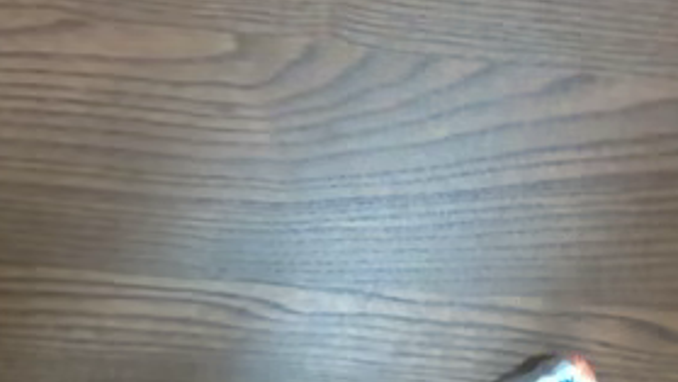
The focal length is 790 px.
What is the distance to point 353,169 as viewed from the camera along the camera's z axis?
1.326ft

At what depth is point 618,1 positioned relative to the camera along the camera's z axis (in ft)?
1.446

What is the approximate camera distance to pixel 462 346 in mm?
402

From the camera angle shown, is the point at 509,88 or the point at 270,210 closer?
the point at 270,210

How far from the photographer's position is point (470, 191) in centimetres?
41.3

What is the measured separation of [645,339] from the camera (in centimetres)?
41.9

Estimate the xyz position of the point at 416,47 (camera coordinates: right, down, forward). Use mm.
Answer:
(38, -72, 418)

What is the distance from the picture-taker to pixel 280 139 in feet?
1.312

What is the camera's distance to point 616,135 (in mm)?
431

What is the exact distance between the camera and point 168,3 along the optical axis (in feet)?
1.310

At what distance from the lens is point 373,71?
413 millimetres

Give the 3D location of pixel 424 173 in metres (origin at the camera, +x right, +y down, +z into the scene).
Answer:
(0.042, -0.008, 0.410)

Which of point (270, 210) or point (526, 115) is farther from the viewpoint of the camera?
point (526, 115)

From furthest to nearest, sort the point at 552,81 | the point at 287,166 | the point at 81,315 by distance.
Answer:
the point at 552,81 > the point at 287,166 > the point at 81,315

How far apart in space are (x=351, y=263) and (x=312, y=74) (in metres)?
0.097

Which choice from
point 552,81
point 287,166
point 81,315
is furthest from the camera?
point 552,81

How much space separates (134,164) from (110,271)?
0.054 metres

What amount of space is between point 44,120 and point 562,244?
0.881 ft

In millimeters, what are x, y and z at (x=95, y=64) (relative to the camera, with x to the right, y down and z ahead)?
(-120, -62, 389)

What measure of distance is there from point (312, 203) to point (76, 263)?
0.120 m

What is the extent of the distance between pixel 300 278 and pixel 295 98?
0.296 feet

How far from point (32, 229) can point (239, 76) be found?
127 millimetres

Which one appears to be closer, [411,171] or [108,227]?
[108,227]
